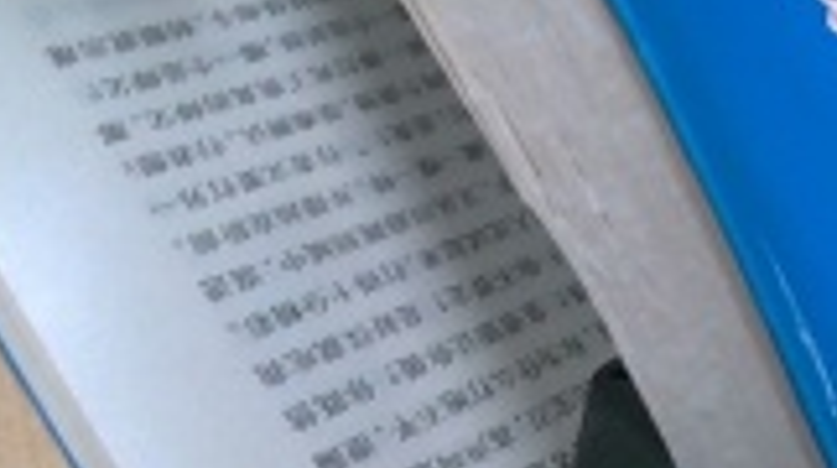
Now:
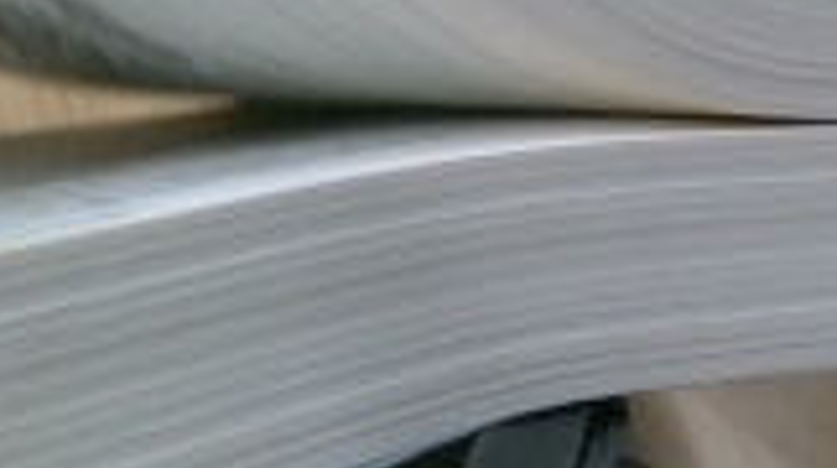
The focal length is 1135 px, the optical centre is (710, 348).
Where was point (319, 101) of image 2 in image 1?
out of view
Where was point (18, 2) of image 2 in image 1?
out of view
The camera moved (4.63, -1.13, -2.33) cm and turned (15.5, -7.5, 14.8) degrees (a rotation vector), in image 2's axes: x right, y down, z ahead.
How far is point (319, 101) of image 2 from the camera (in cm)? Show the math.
Same point in image 1: out of view, so can't triangulate
Depth ≈ 10.3 cm
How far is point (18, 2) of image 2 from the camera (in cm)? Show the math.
Same point in image 1: out of view, so can't triangulate
Depth ≈ 9.6 cm
